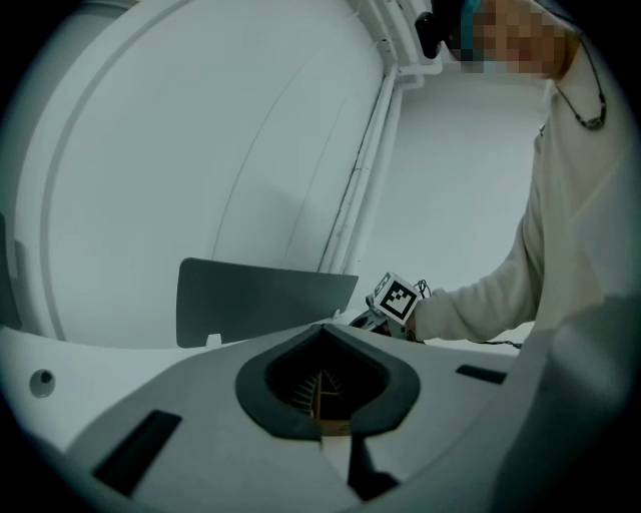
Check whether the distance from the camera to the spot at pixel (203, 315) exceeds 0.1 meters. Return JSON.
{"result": true}
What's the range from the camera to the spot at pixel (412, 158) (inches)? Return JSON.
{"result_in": 37.7}
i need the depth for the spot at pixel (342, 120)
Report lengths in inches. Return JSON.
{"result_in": 23.1}
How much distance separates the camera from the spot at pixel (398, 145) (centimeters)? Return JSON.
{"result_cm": 101.5}
